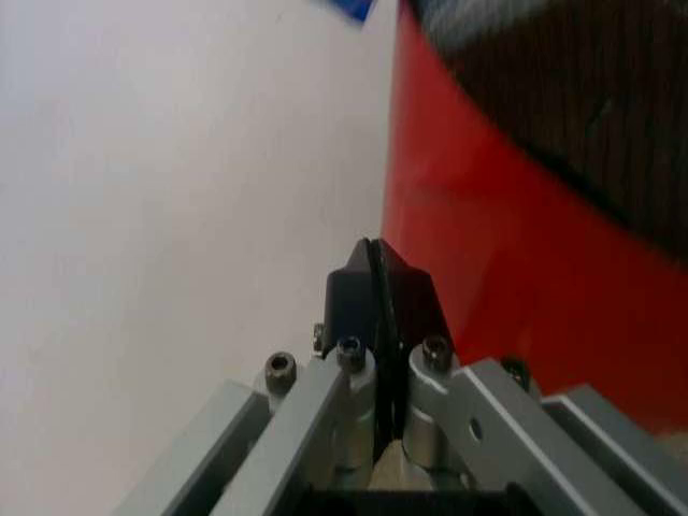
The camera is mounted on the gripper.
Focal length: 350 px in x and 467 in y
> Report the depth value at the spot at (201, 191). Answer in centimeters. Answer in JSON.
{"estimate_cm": 35.9}
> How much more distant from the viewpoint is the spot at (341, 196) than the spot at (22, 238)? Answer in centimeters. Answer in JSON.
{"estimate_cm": 13.8}
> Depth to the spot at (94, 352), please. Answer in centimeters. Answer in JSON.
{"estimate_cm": 33.5}
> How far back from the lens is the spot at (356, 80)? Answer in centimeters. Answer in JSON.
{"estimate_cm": 42.1}
